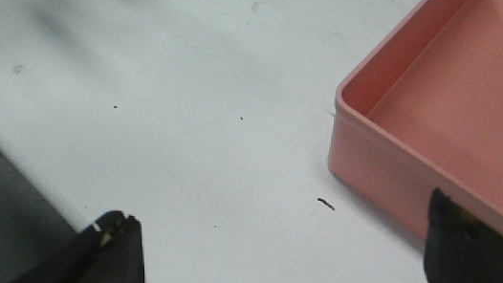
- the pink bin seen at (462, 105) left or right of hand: right
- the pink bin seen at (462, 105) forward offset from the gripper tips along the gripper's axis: 30.2 cm
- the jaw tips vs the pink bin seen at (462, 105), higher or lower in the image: lower
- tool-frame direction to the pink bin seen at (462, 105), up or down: down
